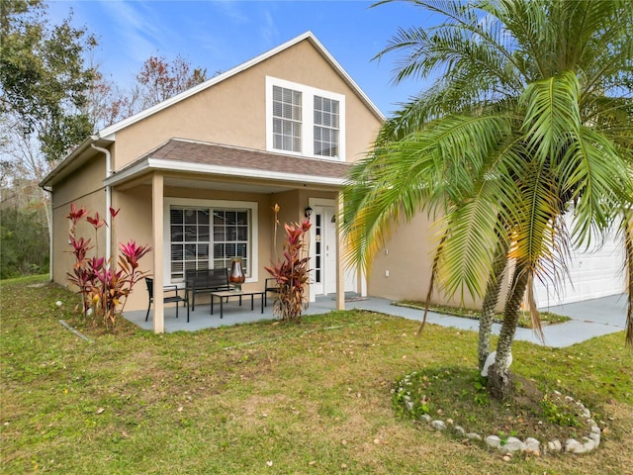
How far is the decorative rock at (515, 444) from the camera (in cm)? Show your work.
Edges: (504, 443), (526, 447)
True size: about 18.6 cm
Apparent size = sqrt((526 - 504)^2 + (447 - 443)^2) = 22 px
Focal length: about 390 px
Depth = focal length * true size / apparent size = 390 * 18.6 / 22 = 329.7 cm
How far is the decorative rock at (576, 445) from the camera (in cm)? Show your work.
Edges: (564, 445), (586, 449)
True size: about 18.2 cm
Apparent size = sqrt((586 - 564)^2 + (449 - 445)^2) = 22 px
Depth = focal length * true size / apparent size = 390 * 18.2 / 22 = 322.6 cm
